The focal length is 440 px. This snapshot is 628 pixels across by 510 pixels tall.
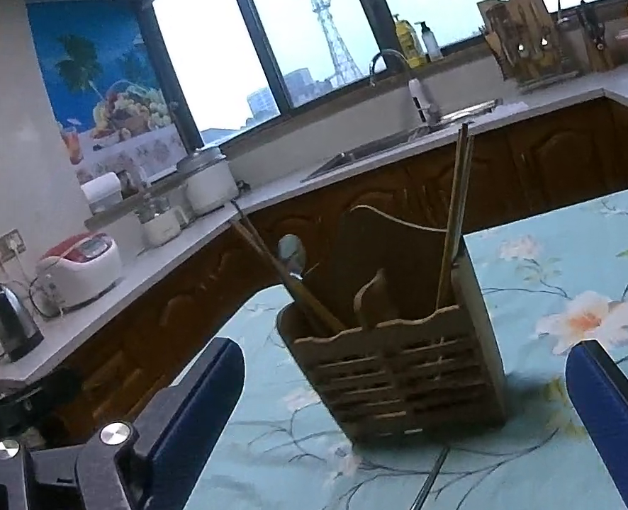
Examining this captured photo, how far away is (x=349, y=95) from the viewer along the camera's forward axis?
1.979 meters

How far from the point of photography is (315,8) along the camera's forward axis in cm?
200.6

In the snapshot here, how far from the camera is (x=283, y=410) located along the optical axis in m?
0.460

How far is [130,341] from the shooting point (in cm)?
120.4

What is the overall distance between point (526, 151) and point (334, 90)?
1179 mm

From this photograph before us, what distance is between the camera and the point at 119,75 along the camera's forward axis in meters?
2.145

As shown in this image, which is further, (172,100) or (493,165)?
(172,100)

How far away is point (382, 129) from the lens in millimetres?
1962

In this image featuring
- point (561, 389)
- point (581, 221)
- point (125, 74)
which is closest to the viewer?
point (561, 389)

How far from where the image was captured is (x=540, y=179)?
1.271m

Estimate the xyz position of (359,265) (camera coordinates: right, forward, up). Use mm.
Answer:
(37, 359, -9)

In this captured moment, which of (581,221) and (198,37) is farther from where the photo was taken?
(198,37)

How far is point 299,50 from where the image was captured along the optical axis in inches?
83.93

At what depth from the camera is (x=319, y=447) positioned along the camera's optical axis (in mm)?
379

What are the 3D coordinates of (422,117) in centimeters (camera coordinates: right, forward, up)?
(44.9, 174.1, 58.3)

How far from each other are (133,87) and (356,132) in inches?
52.60

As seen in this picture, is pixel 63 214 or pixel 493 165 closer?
pixel 493 165

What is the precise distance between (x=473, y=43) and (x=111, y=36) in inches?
77.88

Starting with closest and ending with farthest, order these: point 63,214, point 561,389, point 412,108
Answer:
point 561,389 → point 63,214 → point 412,108

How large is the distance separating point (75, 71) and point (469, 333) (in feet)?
7.630

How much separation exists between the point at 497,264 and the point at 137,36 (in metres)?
2.590

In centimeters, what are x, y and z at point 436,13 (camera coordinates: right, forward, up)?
(54.6, 178.9, 115.2)

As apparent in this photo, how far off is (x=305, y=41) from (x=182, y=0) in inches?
35.00
